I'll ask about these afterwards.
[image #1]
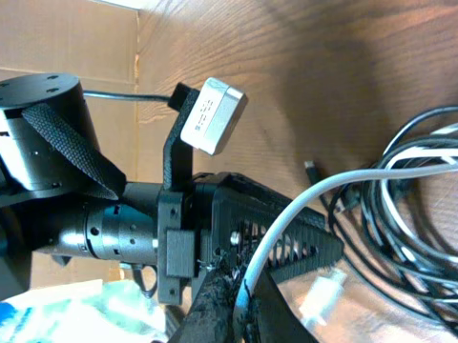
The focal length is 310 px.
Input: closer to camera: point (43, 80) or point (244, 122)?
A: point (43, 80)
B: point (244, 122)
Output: A
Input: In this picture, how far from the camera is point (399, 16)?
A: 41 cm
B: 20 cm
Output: B
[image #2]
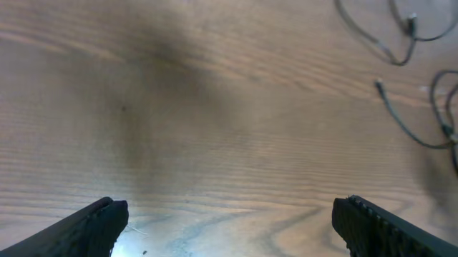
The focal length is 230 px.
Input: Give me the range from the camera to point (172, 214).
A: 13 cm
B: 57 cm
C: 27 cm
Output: C
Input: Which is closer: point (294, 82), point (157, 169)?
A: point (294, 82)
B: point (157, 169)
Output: B
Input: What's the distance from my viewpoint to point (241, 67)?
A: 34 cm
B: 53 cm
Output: A
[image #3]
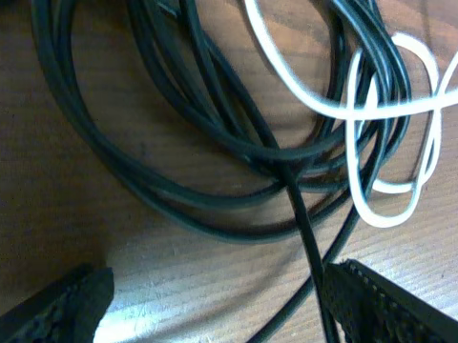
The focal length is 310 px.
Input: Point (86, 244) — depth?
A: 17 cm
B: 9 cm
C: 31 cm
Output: B
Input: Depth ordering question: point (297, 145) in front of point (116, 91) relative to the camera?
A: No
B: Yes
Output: A
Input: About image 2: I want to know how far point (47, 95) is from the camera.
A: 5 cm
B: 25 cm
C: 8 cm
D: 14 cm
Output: B
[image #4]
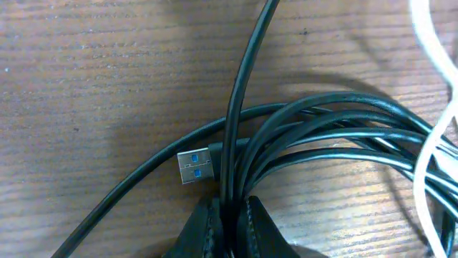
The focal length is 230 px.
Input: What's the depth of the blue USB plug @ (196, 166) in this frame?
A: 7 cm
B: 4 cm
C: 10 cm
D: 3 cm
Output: C
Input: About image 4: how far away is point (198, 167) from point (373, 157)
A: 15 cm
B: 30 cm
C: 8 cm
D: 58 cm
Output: C
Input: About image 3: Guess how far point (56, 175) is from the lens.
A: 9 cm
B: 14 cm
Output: A
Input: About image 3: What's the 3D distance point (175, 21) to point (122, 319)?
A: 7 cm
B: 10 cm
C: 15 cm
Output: B
